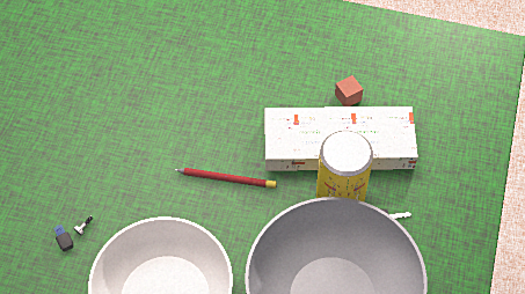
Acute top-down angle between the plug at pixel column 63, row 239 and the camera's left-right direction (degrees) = 61
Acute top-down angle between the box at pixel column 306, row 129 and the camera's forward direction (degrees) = 89
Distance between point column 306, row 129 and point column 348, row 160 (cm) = 14.2
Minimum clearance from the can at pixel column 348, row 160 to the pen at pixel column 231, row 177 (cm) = 5.5
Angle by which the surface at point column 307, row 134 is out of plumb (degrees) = 90
